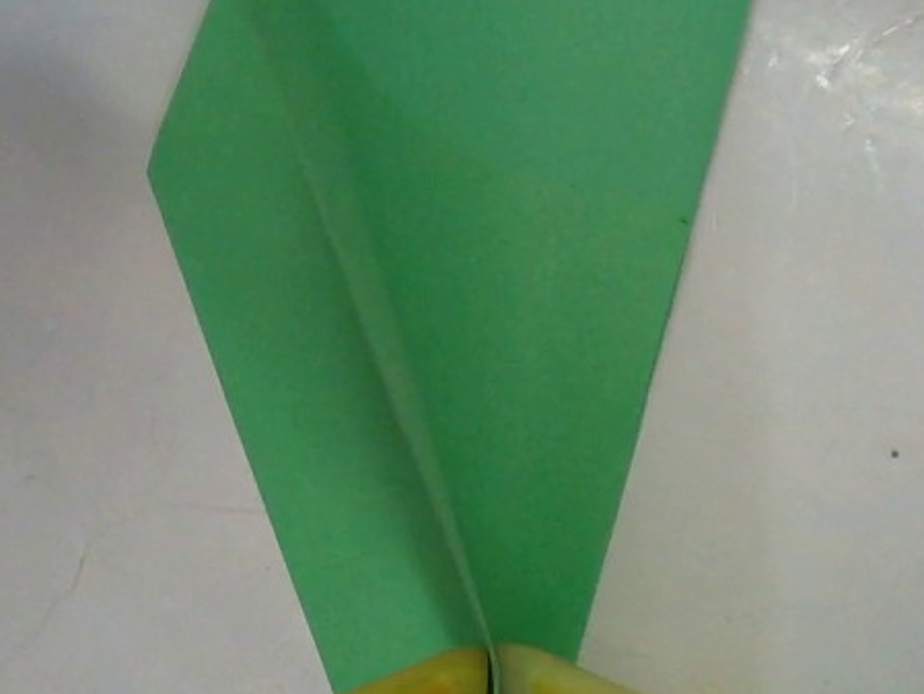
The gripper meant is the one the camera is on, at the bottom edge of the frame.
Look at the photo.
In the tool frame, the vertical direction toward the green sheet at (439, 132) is up.
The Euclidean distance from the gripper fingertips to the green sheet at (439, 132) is 3.1 inches.
